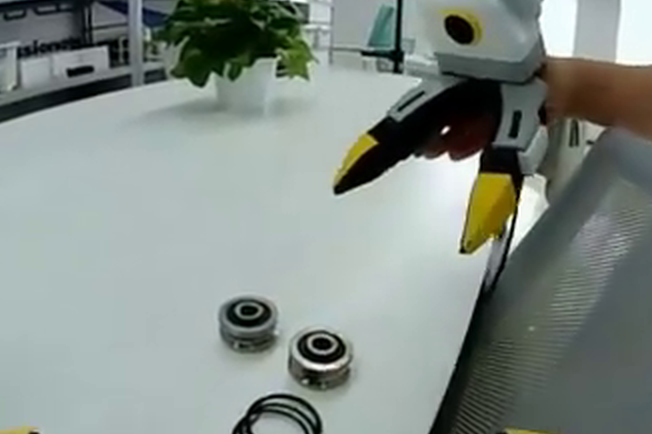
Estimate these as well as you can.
### To pick up one of the wheels, how wide is it across? Reply in plain English.
1.6 inches, roughly.

